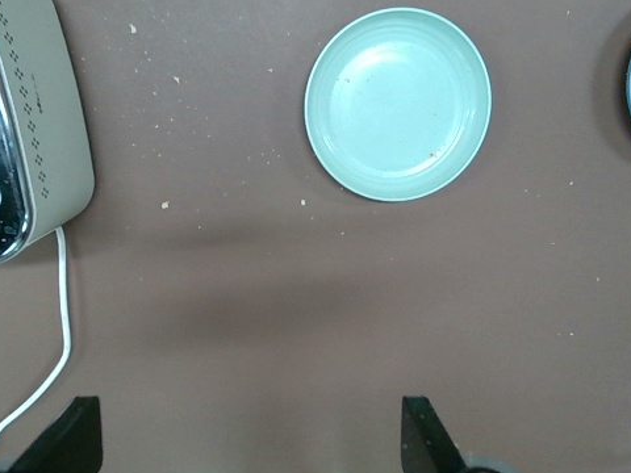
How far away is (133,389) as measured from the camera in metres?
0.601

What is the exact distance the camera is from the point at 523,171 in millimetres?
590

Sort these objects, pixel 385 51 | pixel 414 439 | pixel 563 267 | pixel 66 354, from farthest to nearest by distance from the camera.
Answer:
pixel 563 267, pixel 66 354, pixel 385 51, pixel 414 439

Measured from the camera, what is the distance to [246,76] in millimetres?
524

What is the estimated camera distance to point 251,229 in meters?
0.567

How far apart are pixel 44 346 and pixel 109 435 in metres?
0.137

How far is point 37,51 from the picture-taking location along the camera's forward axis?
40.5cm

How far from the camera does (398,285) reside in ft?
1.994

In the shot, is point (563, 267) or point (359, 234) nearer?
point (359, 234)

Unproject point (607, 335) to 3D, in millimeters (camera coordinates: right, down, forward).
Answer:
(365, 123, 661)

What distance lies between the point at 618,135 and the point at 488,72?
17.4 centimetres

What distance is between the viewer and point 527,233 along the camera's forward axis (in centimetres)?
61.1

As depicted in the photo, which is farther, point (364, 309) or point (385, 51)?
point (364, 309)

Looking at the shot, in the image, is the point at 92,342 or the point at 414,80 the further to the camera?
the point at 92,342

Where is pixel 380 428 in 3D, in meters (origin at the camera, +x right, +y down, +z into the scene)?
(0.081, 0.242, 0.656)

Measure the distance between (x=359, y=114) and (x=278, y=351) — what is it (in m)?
0.290

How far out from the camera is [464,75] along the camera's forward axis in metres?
0.540

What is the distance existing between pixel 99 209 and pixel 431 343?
418 mm

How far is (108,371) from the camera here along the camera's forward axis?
0.590 meters

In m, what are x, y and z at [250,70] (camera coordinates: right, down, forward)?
(-0.068, -0.174, 0.523)

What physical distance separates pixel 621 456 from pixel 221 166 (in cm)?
65.1

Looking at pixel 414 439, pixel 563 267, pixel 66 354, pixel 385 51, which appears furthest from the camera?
pixel 563 267

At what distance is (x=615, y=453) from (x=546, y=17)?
1.869 ft
